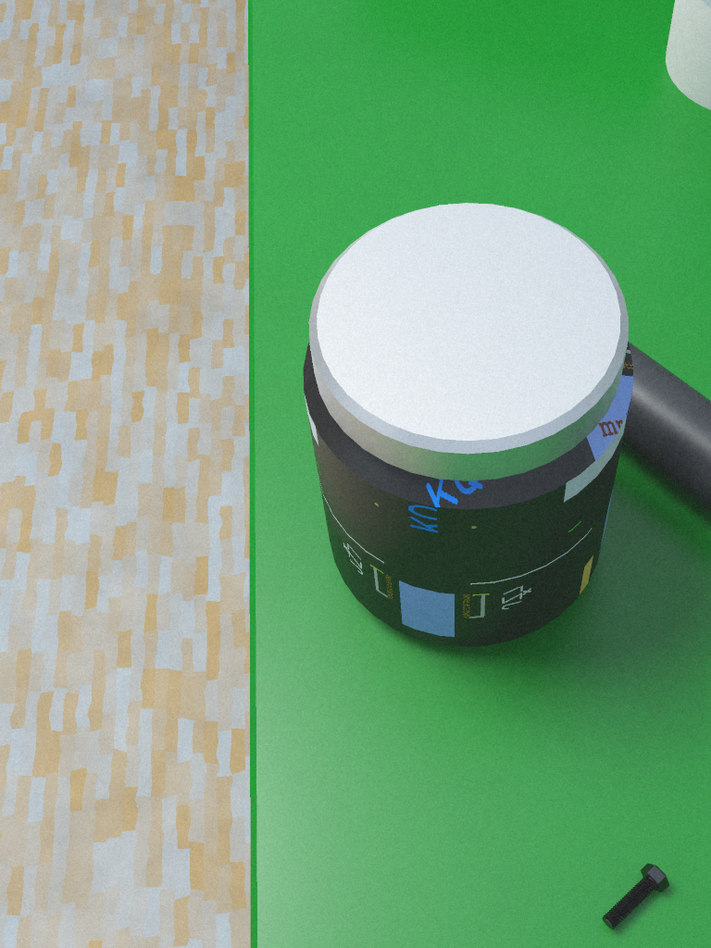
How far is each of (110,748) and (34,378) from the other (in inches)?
18.04

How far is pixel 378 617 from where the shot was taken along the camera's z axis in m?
0.352

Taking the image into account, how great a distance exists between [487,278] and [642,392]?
91mm

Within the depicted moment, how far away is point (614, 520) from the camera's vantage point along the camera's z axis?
371mm

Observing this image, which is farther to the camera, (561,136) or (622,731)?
(561,136)

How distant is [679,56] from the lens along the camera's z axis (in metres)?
0.455

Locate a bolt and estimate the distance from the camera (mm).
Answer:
(637,894), 310 mm

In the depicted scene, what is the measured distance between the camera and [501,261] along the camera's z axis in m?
0.295

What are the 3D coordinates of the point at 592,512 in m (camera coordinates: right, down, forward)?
(0.058, 0.009, 0.312)

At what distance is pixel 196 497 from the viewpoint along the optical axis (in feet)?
4.404

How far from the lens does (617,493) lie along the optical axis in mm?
376

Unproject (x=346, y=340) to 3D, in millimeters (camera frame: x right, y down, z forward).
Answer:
(-2, -30, 286)

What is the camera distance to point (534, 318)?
286 mm

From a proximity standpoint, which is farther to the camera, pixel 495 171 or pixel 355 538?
pixel 495 171

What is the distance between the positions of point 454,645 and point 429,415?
9.5 cm

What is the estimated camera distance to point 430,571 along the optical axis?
312mm

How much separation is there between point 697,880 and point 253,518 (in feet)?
0.520

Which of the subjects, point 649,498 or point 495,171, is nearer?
point 649,498
